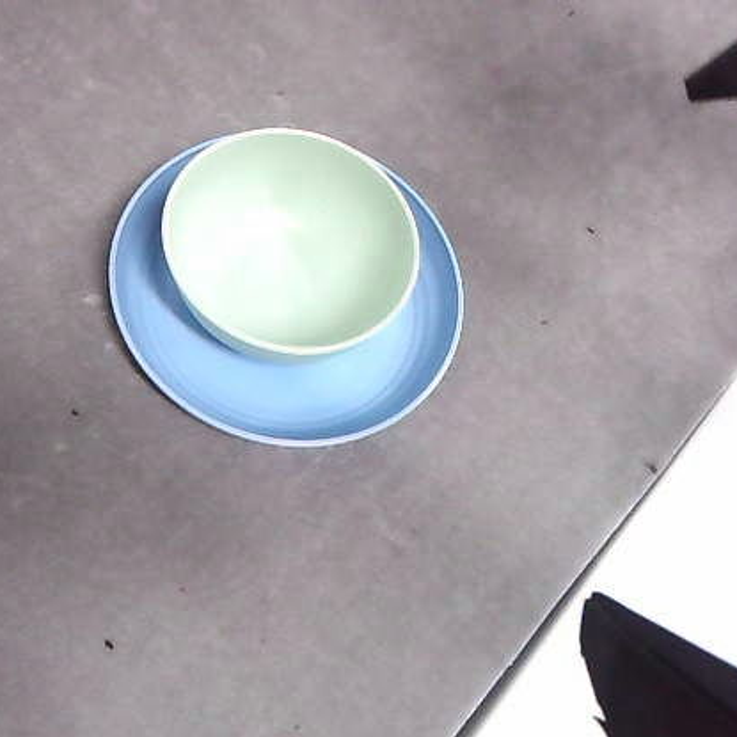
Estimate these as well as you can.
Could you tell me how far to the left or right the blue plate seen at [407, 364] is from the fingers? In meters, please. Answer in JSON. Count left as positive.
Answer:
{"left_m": -0.068}
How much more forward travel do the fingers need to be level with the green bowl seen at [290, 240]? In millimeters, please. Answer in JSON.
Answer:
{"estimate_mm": 389}
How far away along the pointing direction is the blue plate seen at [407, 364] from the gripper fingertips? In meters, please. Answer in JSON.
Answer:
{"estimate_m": 0.342}
